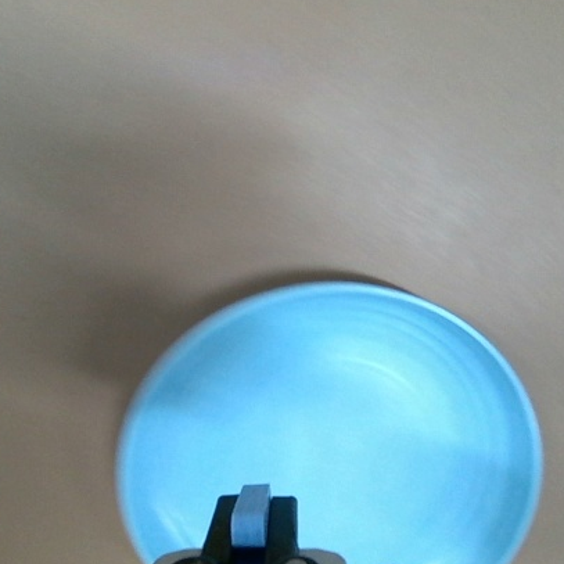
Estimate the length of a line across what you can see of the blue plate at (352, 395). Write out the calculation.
True size ~ 18.9 cm
Edge pixels: (129, 408), (540, 457)
Size in pixels = sqrt((540 - 129)**2 + (457 - 408)**2) = 414 px
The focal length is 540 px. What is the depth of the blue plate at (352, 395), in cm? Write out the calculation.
Distance = focal length * true size / size in pixels = 540 * 18.9 / 414 = 24.7 cm
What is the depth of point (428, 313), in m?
0.233
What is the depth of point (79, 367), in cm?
25.5
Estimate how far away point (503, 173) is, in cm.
23.7
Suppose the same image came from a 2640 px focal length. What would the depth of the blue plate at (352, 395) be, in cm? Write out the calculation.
Distance = focal length * true size / size in pixels = 2640 * 18.9 / 414 = 120.5 cm
